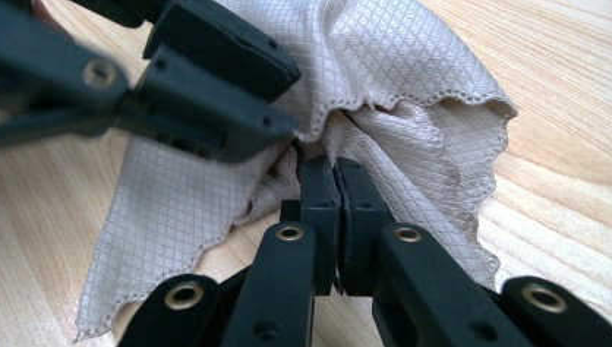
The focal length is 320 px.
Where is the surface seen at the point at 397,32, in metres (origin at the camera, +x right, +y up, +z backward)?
(0.026, 0.040, -0.091)

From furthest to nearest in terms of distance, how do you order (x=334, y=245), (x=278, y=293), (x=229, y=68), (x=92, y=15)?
(x=92, y=15) → (x=229, y=68) → (x=334, y=245) → (x=278, y=293)

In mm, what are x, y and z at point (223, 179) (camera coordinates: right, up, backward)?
(-30, -2, -116)

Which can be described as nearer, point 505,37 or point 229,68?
point 229,68

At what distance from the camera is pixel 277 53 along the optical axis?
86 mm

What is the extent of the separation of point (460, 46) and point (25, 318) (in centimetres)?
15.5

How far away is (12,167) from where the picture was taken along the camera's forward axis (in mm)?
125

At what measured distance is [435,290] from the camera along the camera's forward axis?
46 millimetres

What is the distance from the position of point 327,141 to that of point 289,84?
19mm

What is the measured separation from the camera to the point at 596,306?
0.094m

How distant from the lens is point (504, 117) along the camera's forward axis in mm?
93

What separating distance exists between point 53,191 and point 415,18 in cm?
14.1

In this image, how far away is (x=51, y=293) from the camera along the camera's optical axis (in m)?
0.101

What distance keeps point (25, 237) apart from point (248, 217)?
3.16 inches

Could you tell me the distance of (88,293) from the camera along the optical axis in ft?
0.330

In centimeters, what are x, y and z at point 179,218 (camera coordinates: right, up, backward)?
(-4.5, -1.6, -11.2)

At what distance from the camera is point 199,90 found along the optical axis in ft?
0.231

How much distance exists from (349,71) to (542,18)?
0.138 m

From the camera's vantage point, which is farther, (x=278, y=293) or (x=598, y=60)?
(x=598, y=60)

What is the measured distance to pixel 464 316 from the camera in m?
0.041

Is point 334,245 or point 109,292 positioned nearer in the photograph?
point 334,245

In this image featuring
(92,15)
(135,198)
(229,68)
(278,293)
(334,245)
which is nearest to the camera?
(278,293)

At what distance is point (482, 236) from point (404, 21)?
0.073 metres
